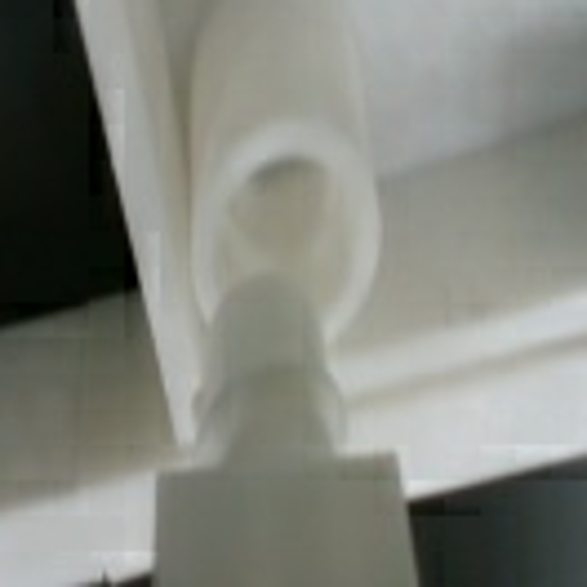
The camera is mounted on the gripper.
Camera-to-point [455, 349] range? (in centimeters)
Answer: Looks like 14.1 cm.
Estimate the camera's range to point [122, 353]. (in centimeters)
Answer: 16.0 cm or so.
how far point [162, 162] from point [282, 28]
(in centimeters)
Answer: Roughly 2.4 cm in a straight line.
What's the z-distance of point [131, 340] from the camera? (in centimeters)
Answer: Maybe 16.2 cm.
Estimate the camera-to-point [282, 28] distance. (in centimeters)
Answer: I'd say 12.1 cm.
